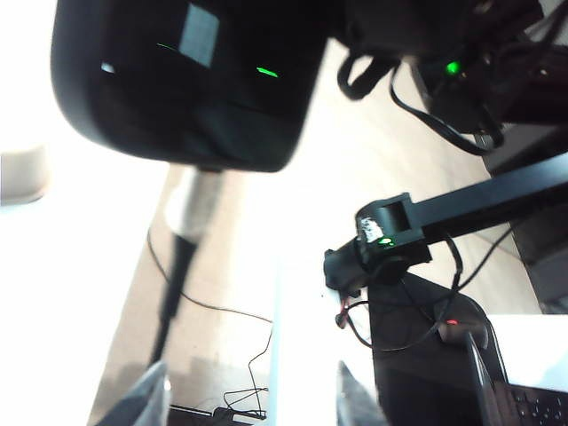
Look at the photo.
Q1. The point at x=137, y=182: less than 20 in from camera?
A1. yes

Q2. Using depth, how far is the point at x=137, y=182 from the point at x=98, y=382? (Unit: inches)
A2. 7.9 in

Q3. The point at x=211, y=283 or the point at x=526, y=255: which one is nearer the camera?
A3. the point at x=211, y=283

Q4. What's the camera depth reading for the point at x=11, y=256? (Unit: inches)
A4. 12.5 in

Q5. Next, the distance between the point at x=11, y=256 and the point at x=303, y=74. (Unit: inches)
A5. 12.2 in

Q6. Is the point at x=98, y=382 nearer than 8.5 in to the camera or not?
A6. no

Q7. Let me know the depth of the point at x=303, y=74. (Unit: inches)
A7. 4.7 in

